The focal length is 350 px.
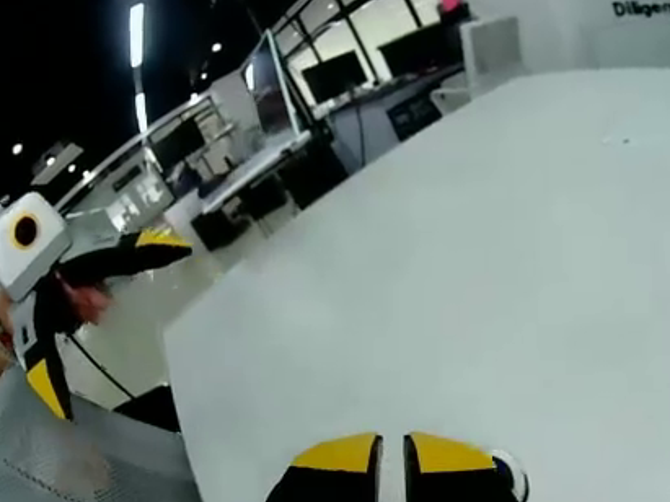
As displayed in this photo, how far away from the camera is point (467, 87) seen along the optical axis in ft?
4.727

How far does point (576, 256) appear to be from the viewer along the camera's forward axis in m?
0.219

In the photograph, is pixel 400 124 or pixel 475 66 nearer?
pixel 475 66

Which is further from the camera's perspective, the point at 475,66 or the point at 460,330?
the point at 475,66

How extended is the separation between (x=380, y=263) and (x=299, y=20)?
15.951 ft

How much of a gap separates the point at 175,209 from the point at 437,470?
3.911 metres

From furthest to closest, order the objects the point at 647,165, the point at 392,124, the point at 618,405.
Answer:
1. the point at 392,124
2. the point at 647,165
3. the point at 618,405

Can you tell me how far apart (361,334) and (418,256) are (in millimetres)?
103

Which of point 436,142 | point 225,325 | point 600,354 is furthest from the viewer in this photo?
point 436,142

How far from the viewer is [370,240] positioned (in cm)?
41.0

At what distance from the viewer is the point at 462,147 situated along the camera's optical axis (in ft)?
1.777

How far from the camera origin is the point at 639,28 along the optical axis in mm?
563

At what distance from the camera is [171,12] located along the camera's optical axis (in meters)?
2.695

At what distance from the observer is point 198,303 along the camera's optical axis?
1.739 feet

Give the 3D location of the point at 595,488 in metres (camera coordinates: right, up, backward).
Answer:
(0.114, -0.110, -0.095)

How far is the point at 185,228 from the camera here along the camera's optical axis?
3623 mm

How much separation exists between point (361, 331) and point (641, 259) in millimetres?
233

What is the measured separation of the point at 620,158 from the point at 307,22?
4753mm

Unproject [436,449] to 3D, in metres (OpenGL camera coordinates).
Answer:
(0.028, -0.059, -0.087)

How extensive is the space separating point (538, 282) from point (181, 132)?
381.6 centimetres

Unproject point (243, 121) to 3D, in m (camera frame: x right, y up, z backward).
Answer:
(-1.425, 1.936, -4.834)

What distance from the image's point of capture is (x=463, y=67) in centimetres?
209.6

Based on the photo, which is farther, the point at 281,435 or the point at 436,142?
the point at 436,142
